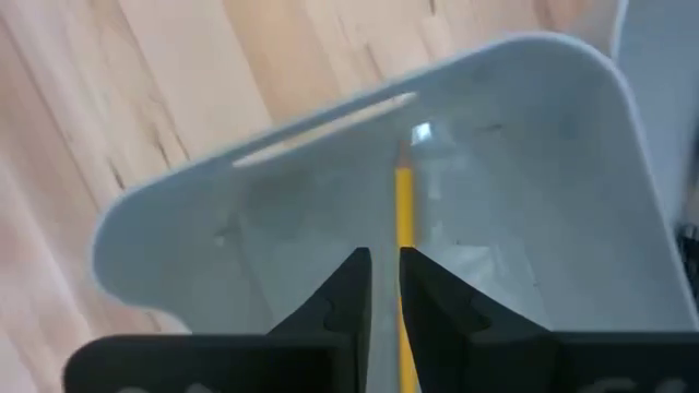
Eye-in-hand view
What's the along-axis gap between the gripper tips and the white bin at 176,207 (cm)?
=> 1.2 centimetres
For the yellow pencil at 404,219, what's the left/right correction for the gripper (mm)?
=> right 14 millimetres
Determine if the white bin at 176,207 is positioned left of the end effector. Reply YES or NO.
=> YES
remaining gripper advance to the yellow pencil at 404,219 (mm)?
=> 50 millimetres
